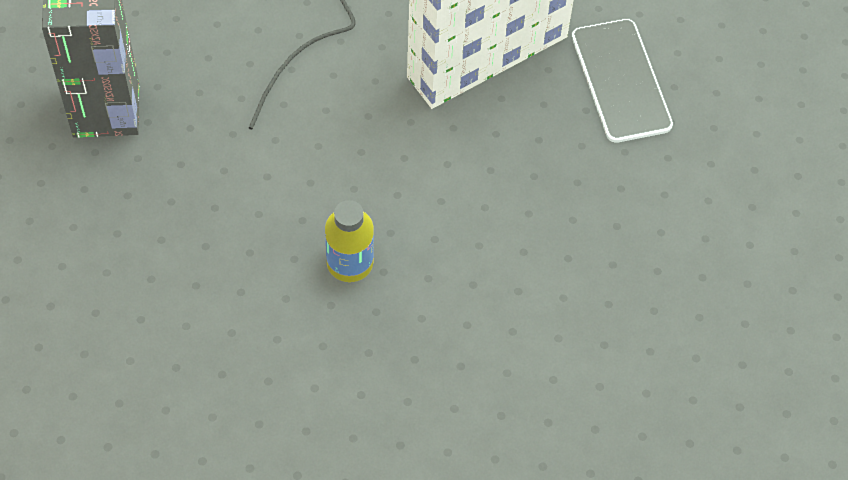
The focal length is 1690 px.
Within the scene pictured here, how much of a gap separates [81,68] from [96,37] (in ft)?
0.190

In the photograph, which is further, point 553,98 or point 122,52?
point 553,98

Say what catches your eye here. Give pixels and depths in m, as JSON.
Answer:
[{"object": "box", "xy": [93, 65], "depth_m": 1.773}]

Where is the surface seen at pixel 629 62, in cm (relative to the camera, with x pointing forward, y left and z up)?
(195.1, -23.7, 20.5)

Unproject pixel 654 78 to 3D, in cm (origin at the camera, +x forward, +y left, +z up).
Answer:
(194.1, -26.4, 18.5)

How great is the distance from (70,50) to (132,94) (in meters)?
0.119

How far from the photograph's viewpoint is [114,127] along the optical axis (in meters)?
1.878

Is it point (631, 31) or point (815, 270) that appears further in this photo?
point (631, 31)

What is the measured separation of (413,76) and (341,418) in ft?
1.379

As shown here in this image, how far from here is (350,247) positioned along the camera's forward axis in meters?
1.747

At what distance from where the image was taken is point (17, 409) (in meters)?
1.729

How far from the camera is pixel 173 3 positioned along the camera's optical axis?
1985 millimetres

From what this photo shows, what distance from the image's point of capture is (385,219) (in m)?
1.850

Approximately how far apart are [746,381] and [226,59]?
69.1cm

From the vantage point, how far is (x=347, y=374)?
5.767 feet

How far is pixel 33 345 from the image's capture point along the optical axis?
5.789 feet

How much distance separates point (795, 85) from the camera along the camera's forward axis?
1.952 metres
